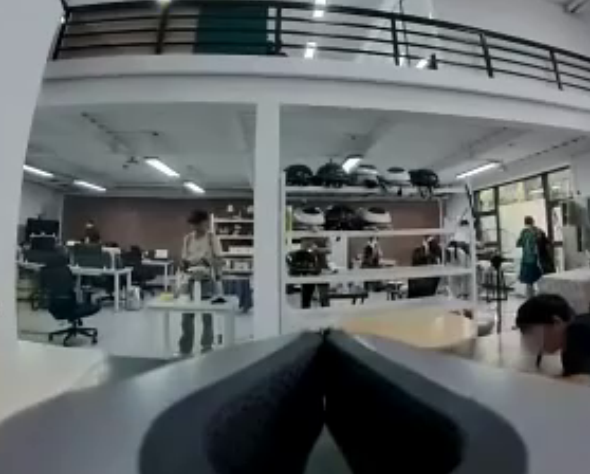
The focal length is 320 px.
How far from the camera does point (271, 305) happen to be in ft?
9.261

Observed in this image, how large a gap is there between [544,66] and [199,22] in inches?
175.76

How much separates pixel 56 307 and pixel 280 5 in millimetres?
4607

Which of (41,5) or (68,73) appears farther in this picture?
(68,73)

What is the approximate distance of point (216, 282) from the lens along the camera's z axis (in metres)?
3.234

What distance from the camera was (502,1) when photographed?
329.3cm

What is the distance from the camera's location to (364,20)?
3165 millimetres

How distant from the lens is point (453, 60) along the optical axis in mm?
3127

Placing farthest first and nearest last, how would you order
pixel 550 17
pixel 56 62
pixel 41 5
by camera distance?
pixel 550 17 > pixel 56 62 > pixel 41 5

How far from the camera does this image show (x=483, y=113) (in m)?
2.984

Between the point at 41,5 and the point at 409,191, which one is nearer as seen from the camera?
the point at 41,5

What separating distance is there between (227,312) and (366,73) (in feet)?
8.901

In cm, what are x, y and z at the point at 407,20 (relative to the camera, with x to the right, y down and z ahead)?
(130.5, -250.0, 304.2)

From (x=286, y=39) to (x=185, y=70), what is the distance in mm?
1175

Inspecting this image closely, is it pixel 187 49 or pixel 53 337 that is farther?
pixel 53 337

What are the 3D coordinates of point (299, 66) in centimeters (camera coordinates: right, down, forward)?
(2.7, -162.7, 277.6)

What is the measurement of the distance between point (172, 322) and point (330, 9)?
396.1 cm

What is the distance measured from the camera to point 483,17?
3.282 m

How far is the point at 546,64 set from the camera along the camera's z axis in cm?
318.1

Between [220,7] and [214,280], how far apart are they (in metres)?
2.961

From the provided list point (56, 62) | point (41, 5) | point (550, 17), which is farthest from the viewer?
point (550, 17)

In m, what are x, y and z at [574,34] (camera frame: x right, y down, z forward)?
(4.518, -3.074, 3.394)

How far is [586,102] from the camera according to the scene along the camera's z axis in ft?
9.839
